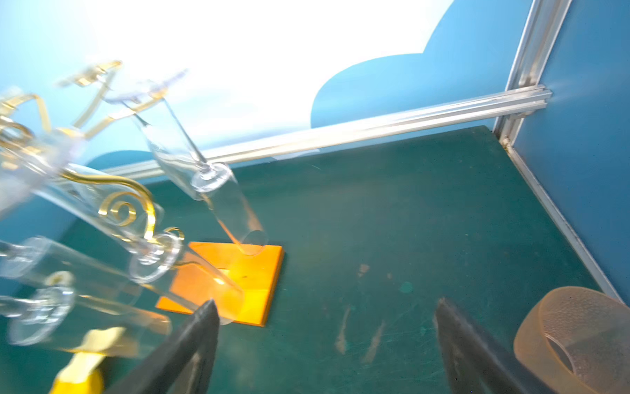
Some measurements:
| the spot at pixel (205, 101) camera distance (cm) | 52.4 |
| the spot at pixel (589, 222) camera depth (cm) | 32.5 |
| the spot at pixel (553, 261) distance from viewpoint (cm) | 32.8 |
